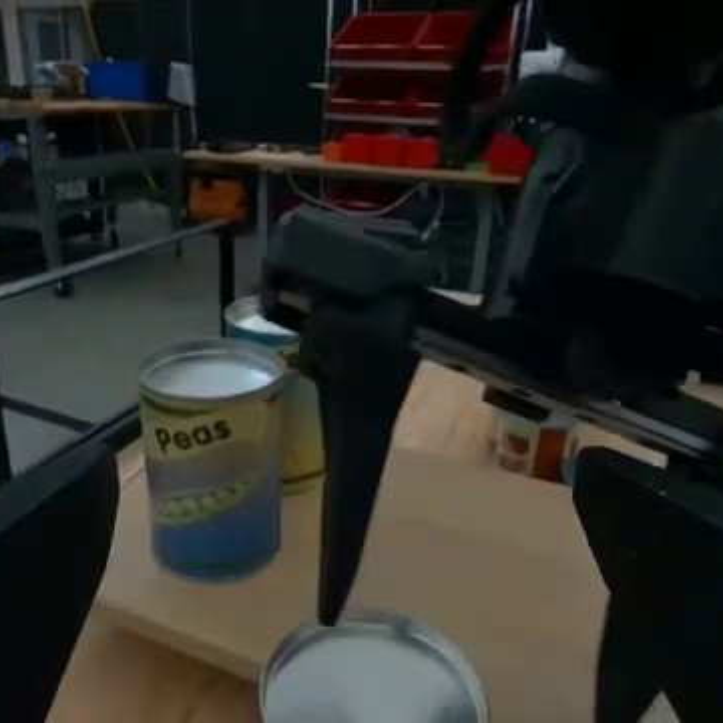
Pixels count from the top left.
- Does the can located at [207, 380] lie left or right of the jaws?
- Left.
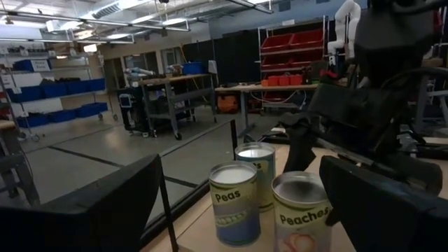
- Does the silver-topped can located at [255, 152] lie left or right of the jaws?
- Right.
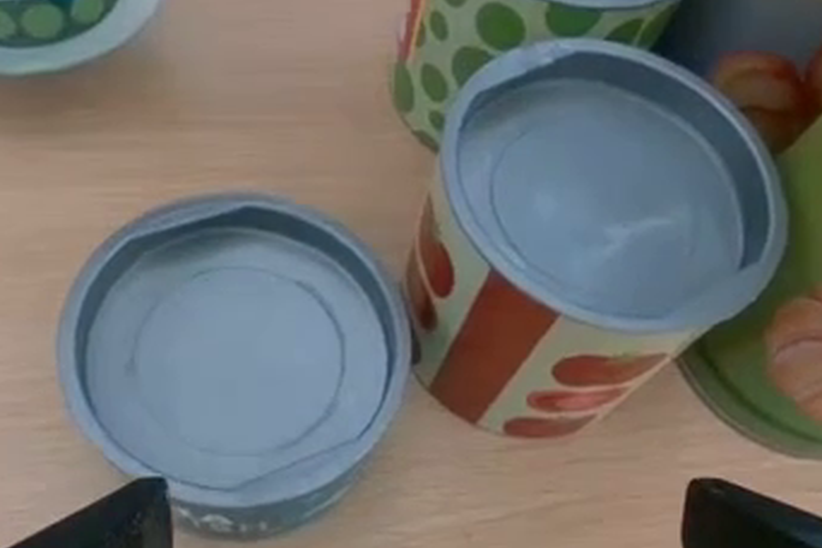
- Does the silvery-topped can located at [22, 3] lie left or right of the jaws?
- Left.
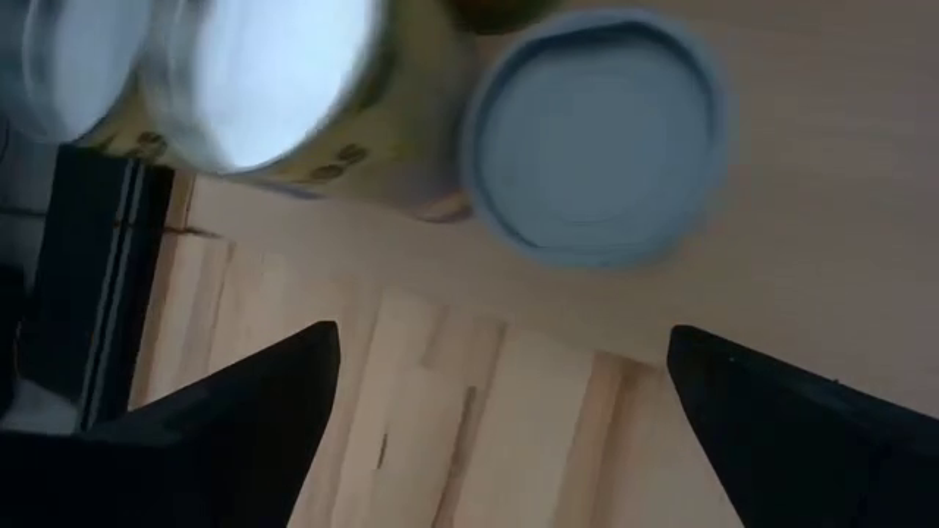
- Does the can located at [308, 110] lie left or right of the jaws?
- Left.
